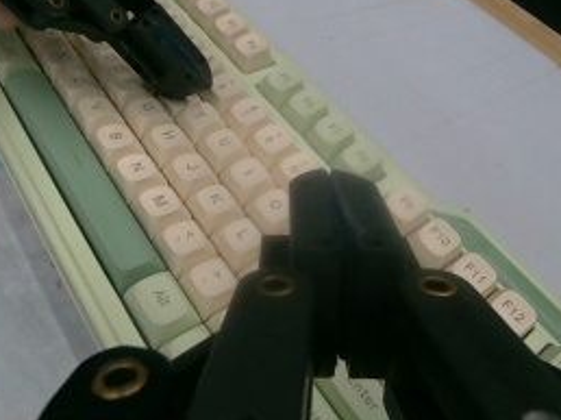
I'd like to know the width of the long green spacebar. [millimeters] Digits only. 17
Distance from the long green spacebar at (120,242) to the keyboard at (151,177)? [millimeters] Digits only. 30
